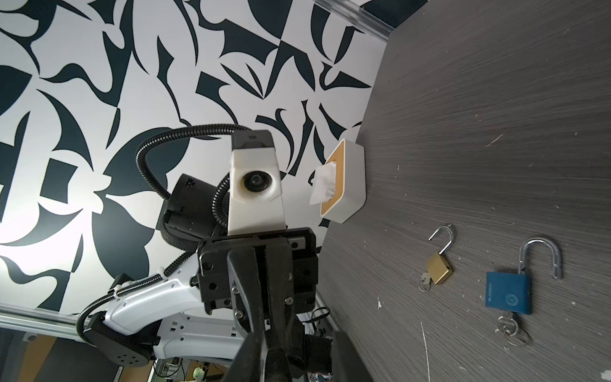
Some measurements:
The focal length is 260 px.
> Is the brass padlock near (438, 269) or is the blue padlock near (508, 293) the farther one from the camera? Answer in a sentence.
When the brass padlock near (438, 269) and the blue padlock near (508, 293) are compared by camera distance, the farther is the brass padlock.
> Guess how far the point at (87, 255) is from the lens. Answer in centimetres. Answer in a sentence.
The point at (87, 255) has a depth from the camera of 66 cm.
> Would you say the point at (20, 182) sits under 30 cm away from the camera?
no
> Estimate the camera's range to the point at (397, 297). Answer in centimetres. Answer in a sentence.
The estimated depth of the point at (397, 297) from the camera is 42 cm.
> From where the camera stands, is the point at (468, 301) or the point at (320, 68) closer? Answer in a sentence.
Weighing the point at (468, 301) against the point at (320, 68) for camera distance, the nearer is the point at (468, 301).
